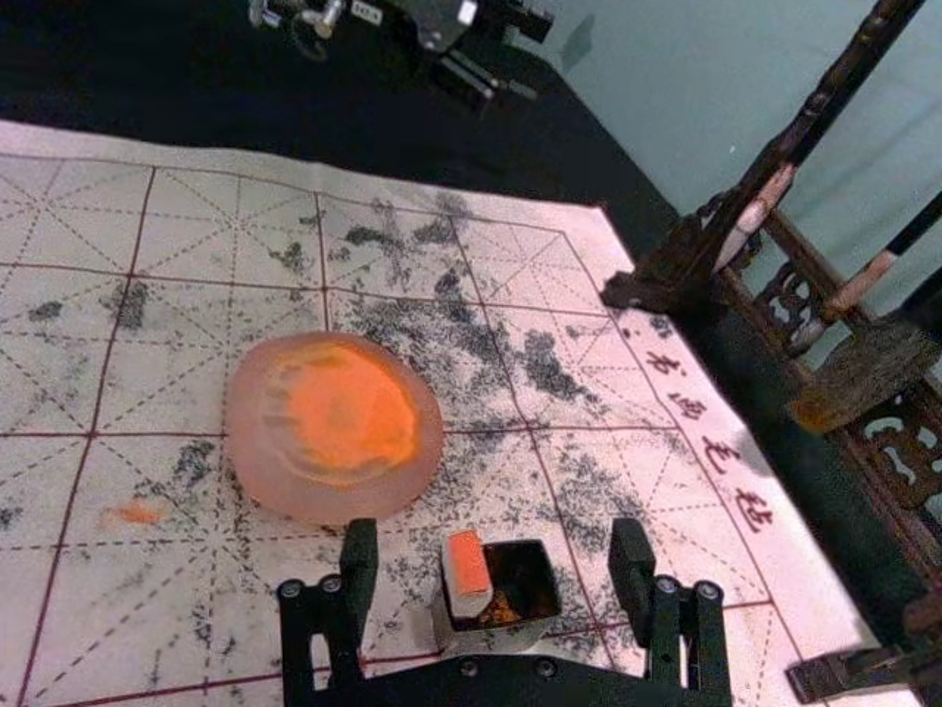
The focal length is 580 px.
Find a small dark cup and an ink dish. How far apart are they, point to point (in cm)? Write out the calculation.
Small dark cup: at (493, 642), depth ~ 19.7 cm
Ink dish: at (253, 469), depth ~ 23.1 cm
Gap in the image plane ~ 10.8 cm
Depth gap = 23.1 - 19.7 = 3.4 cm
Distance = sqrt(gap in the image plane**2 + depth gap**2) = sqrt(10.8**2 + 3.4**2) = 11.3 cm
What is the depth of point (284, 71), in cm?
51.9
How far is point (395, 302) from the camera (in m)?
0.35
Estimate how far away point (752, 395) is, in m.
0.39
